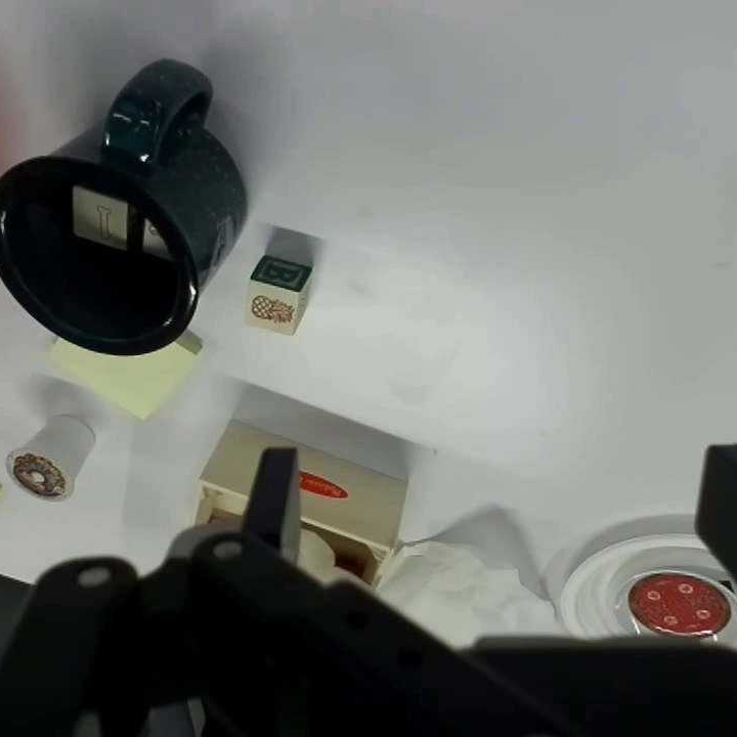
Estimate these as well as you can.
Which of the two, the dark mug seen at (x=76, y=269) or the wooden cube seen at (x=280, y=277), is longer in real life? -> The dark mug.
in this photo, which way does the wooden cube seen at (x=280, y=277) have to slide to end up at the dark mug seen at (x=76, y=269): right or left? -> Left.
